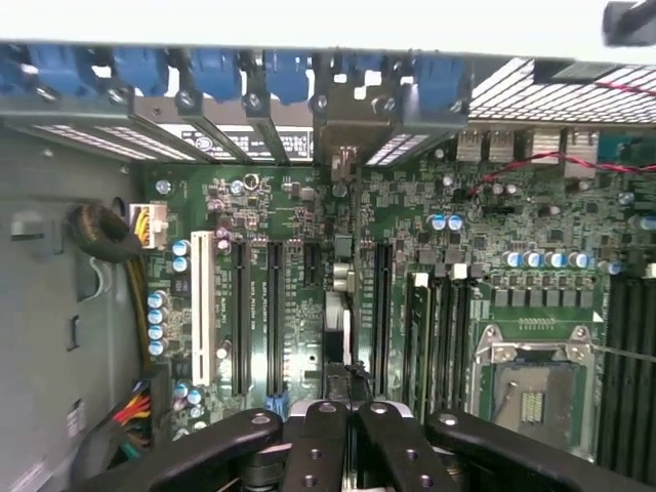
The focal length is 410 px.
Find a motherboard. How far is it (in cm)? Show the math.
Location: (454, 279)
Endpoints: (149, 285), (608, 308)
Size in the image = √((608 − 149)² + (308 − 285)²) = 460 px
Physical size ≈ 27.3 cm
Distance = focal length × physical size ÷ size in the image = 410 × 27.3 ÷ 460 = 24.3 cm
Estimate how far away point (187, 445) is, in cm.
8.8
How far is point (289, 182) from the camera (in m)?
0.230
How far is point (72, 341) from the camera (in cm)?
17.5
